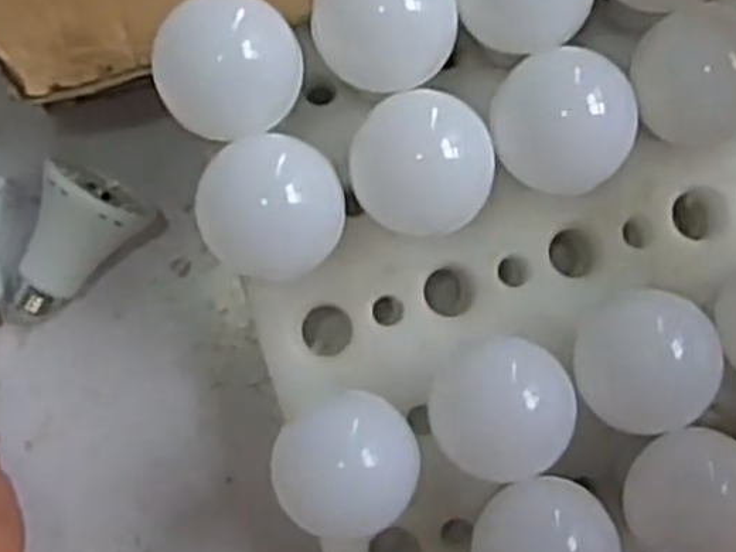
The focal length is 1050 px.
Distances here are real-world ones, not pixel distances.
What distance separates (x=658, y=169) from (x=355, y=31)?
187mm

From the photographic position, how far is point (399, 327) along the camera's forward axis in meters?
0.546

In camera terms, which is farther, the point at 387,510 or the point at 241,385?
the point at 241,385

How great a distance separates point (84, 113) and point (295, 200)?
0.215 metres

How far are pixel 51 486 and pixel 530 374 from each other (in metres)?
0.294

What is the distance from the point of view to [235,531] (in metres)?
0.609

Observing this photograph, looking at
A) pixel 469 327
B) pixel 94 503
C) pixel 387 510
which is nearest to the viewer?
pixel 387 510

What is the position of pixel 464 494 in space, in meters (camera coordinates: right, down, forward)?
(0.051, 0.116, 0.551)

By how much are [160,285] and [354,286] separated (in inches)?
5.37

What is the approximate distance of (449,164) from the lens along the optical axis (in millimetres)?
468

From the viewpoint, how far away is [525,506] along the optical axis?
0.469 meters

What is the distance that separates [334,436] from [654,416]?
5.76 inches

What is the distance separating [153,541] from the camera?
1.997ft

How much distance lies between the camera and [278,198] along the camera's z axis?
46.5cm

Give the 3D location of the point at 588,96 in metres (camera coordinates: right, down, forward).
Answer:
(0.099, -0.081, 0.471)

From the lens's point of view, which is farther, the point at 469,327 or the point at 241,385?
the point at 241,385

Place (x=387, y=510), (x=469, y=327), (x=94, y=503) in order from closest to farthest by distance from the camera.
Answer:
1. (x=387, y=510)
2. (x=469, y=327)
3. (x=94, y=503)

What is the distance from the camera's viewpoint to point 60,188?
22.00 inches

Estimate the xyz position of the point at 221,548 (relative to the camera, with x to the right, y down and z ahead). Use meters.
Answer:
(-0.085, 0.158, 0.610)

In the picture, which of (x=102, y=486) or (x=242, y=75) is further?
(x=102, y=486)

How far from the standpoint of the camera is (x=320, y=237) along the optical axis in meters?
0.477

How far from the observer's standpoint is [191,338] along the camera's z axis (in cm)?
61.5

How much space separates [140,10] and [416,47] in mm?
149
